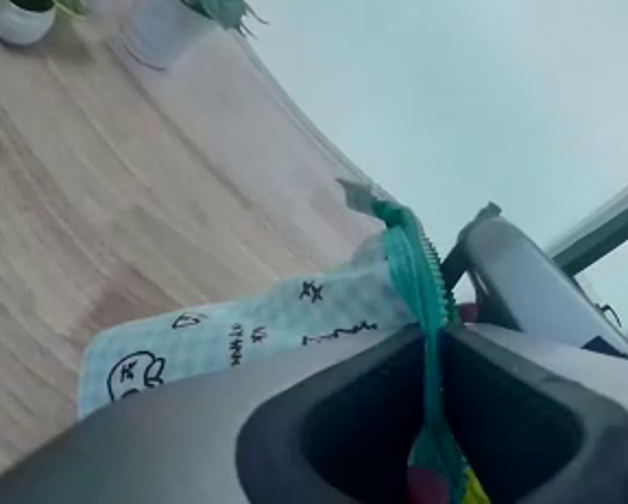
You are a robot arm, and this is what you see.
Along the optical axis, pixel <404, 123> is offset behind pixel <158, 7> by 25 inches.
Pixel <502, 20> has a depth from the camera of 26 inches.
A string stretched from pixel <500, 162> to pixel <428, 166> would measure 10 inches.
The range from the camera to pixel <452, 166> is 38 inches.
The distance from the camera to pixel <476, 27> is 27 inches.
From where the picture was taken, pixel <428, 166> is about 39 inches away.
